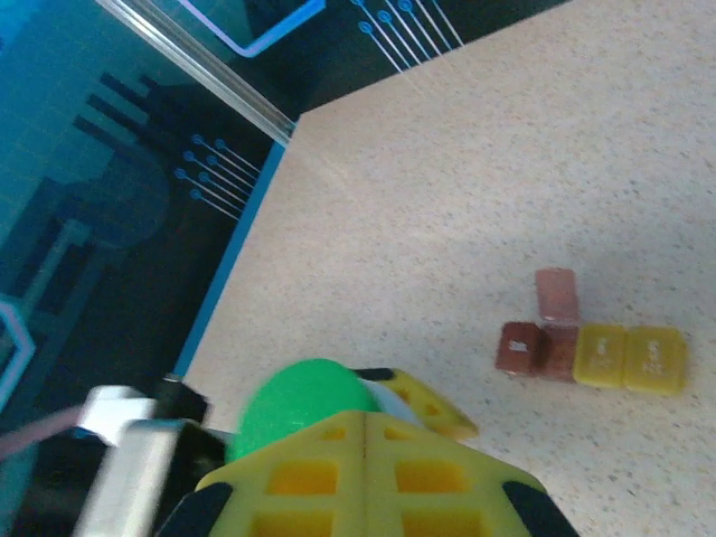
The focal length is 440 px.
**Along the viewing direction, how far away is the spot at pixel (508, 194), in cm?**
It's roughly 42.1 cm from the lens.

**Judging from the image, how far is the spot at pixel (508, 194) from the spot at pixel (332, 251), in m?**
Straight line: 0.242 m.

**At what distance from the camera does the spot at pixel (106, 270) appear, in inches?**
Close to 27.2 in.

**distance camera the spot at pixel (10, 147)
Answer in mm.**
607 mm from the camera.

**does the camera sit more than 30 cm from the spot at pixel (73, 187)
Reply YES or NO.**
YES

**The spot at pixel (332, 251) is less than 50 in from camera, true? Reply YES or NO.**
YES

